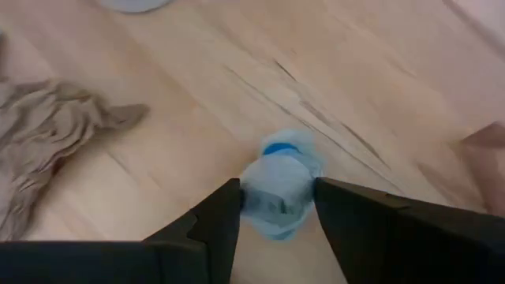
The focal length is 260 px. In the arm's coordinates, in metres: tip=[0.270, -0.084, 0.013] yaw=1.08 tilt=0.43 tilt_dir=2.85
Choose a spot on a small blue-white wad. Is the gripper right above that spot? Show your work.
Small blue-white wad: at (272, 213)
Spot straight below the gripper: (278, 187)
Offset right in the picture ≈ -0.002 m
Offset up in the picture ≈ -0.010 m
Picture right, in the arm's axes = (cos(yaw), sin(yaw)) = (cos(1.08), sin(1.08)) = (0.471, 0.882)
Picture up, in the arm's axes = (-sin(yaw), cos(yaw)) = (-0.882, 0.471)
Move = offset right × picture right + offset up × picture up = -0.002 × (0.471, 0.882) + (-0.010) × (-0.882, 0.471) = (0.008, -0.006) m
Goal = tip + move = (0.270, -0.084) + (0.008, -0.006) = (0.278, -0.090) m
Length of the move = √(0.008² + (-0.006)²) = 0.010 m
Lined up (within 0.02 m)? 0.010 < 0.02, so yes
